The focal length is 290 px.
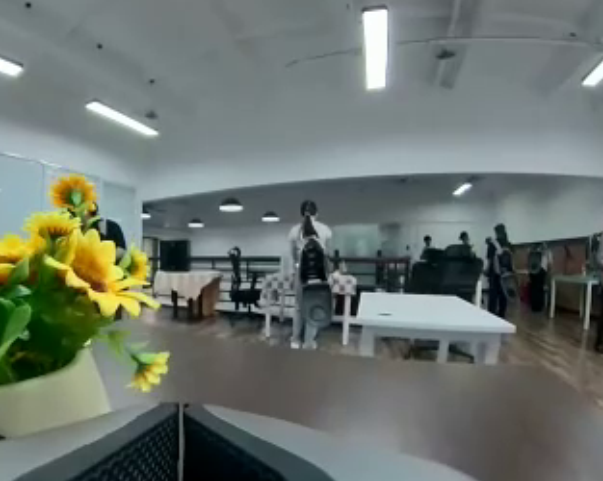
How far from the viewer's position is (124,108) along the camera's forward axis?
166.10 inches

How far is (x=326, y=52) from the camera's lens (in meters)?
3.872

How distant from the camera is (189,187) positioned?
5.147 m

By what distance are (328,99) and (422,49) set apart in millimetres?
1595

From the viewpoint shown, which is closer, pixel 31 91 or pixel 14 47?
pixel 14 47

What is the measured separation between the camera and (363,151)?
4.709 meters

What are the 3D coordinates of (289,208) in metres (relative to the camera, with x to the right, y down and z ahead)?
(-0.220, -0.647, 6.056)

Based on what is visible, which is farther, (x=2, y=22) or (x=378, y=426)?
(x=2, y=22)

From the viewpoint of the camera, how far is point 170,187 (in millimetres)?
5193

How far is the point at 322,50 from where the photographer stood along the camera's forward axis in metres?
3.822

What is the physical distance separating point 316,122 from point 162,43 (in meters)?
2.634

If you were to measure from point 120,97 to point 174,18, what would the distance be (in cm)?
188.0

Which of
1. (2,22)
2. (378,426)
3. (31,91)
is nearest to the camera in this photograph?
(378,426)

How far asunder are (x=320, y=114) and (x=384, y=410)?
488.3 cm

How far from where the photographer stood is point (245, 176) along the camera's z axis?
500.4 centimetres

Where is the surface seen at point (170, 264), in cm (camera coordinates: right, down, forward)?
(-194.6, 36.2, 406.3)

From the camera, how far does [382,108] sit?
4.618 m

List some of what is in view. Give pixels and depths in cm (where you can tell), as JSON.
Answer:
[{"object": "white table", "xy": [434, 324], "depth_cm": 113.2}, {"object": "flowers", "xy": [41, 281]}]
